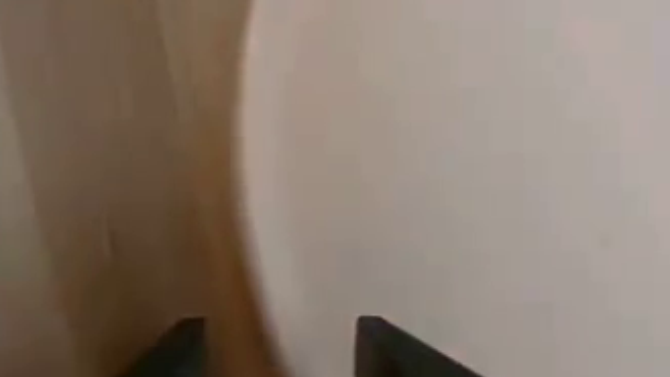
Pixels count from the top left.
viewer distance to the surface at (573, 135) ... 15 cm
direct distance the surface at (314, 147)–the surface at (442, 214) ... 3 cm
farther of the surface at (314, 147) and the surface at (577, 23) ... the surface at (577, 23)
true distance the surface at (577, 23) to the surface at (82, 229) ... 11 cm
